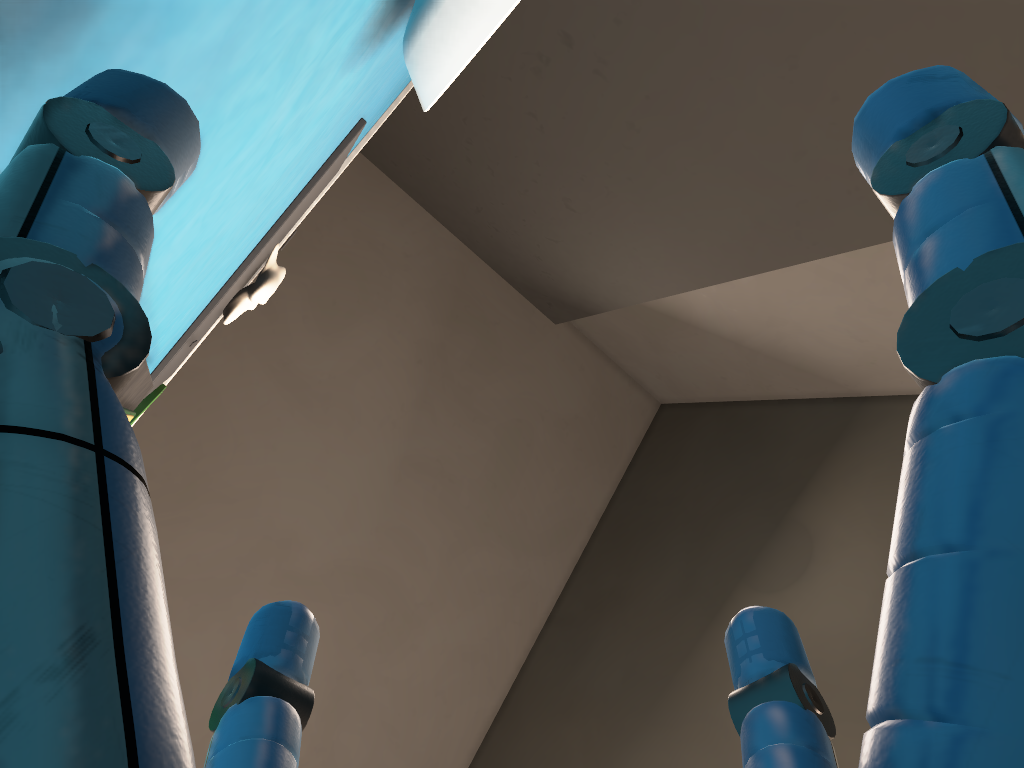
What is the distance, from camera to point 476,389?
2.618 metres

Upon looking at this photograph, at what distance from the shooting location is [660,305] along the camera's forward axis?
7.720ft

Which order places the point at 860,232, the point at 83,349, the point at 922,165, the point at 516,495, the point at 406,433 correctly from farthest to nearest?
the point at 516,495
the point at 406,433
the point at 860,232
the point at 922,165
the point at 83,349

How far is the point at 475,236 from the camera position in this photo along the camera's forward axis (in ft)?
7.924

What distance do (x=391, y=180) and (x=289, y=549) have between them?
1396 millimetres

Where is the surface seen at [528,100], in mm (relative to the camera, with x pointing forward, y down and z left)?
(1670, -720, -42)

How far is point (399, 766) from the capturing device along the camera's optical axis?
2.397 m

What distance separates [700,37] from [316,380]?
5.356ft

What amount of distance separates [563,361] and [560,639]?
1123 millimetres

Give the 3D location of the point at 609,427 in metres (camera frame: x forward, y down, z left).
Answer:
(2.911, 0.193, -0.432)

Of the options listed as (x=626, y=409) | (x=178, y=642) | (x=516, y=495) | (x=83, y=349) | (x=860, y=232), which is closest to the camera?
(x=83, y=349)

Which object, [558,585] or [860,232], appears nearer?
[860,232]

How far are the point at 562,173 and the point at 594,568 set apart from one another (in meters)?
1.595

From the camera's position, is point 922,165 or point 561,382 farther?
point 561,382

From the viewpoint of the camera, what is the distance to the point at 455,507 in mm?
2551

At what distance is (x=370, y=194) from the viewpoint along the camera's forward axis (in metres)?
2.456

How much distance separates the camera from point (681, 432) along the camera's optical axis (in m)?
2.801

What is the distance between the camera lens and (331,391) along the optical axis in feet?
7.715

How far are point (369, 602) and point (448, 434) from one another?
0.675 m

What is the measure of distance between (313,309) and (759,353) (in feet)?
5.158

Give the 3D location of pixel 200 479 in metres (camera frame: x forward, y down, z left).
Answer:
(2.141, 0.311, 1.014)

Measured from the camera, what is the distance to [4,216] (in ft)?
0.217

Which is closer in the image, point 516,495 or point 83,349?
point 83,349
